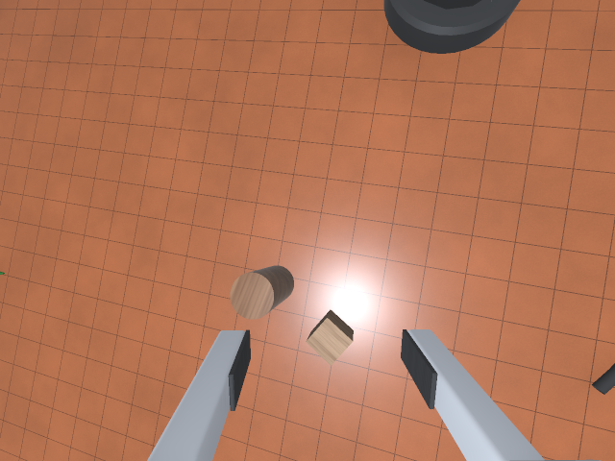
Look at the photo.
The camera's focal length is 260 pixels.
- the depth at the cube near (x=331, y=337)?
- 0.172 m
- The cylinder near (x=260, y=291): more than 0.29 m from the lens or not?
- no
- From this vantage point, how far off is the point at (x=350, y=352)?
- 0.190 m
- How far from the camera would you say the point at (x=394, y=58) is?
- 0.194 m
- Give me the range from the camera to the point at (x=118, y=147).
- 0.235 m
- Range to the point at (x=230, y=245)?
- 0.211 m
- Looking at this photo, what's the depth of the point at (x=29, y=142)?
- 0.254 m
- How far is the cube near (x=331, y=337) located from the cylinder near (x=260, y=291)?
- 0.057 m
